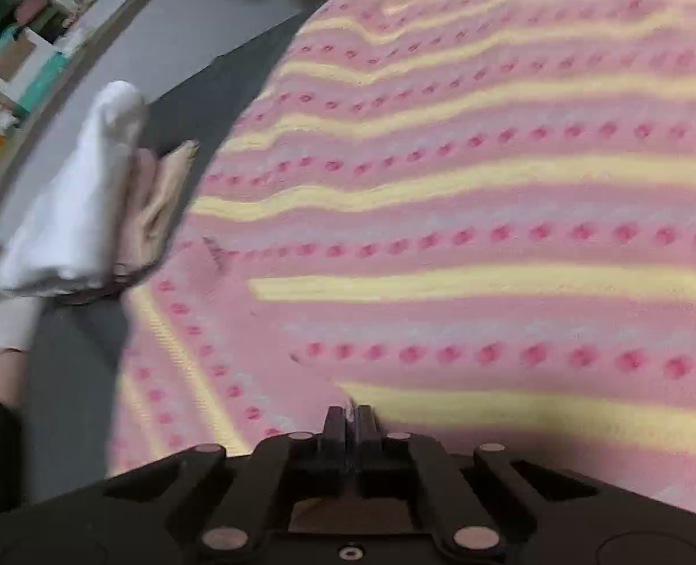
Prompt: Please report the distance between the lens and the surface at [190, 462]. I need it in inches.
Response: 3.1 inches.

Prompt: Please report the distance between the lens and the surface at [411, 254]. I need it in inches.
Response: 6.6 inches.

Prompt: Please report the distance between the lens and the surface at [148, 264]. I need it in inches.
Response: 12.4 inches.

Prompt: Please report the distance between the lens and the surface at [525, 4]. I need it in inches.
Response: 7.7 inches.

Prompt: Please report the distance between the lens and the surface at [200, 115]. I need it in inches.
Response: 15.2 inches.

